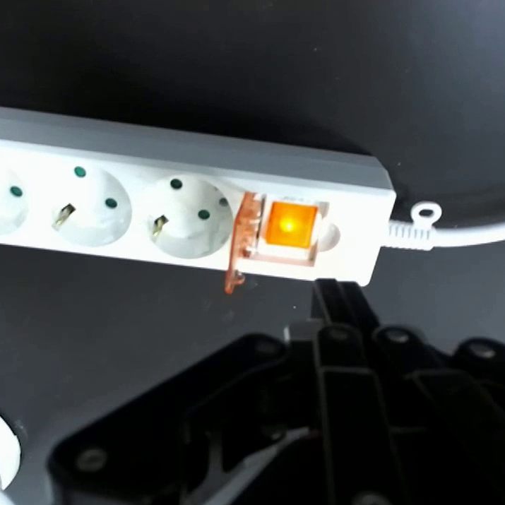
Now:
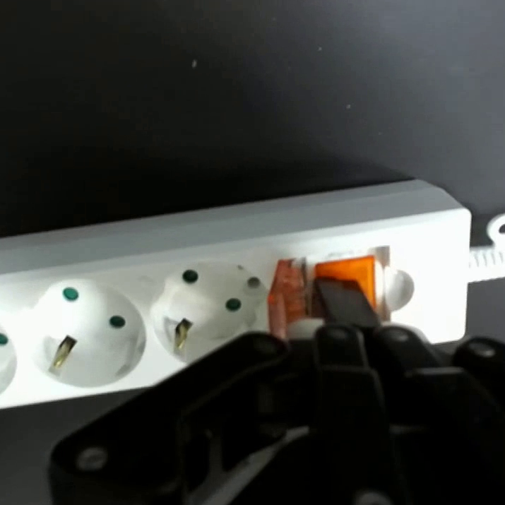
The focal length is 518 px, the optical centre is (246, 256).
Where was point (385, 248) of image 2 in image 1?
[327, 203]
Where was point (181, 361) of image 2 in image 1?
[155, 247]
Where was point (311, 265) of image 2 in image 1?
[269, 201]
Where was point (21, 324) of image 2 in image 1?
[36, 185]
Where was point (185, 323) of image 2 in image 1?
[163, 218]
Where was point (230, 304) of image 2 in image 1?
[201, 214]
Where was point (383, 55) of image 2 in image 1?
[366, 48]
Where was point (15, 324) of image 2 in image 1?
[31, 183]
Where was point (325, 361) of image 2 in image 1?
on the gripper
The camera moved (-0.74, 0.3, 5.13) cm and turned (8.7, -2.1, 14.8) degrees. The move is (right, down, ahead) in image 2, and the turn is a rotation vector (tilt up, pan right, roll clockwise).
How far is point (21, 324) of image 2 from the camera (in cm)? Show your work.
In image 1: (36, 185)
Lens distortion: small
With the camera's turn undone = (36, 185) rotated by (-8.7, 2.1, -14.8) degrees = (57, 316)
Disparity in x = 57 - 21 = 36 px
Pixels from centre = 57 - 246 = -189 px
Depth = (focal length * move right - pixels from centre * move ahead) / disparity = (518 * (-0.74) - (-189) * 5.13) / 36 = (-383.32 - (-969.57)) / 36 = 586.25 / 36 = 16.3 cm
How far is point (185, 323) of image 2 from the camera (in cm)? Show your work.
In image 1: (163, 218)
Lens distortion: small
With the camera's turn undone = (163, 218) rotated by (-8.7, 2.1, -14.8) degrees = (185, 316)
Disparity in y = 316 - 323 = -7 px, too small to triangulate
Depth ~ 17.0 cm
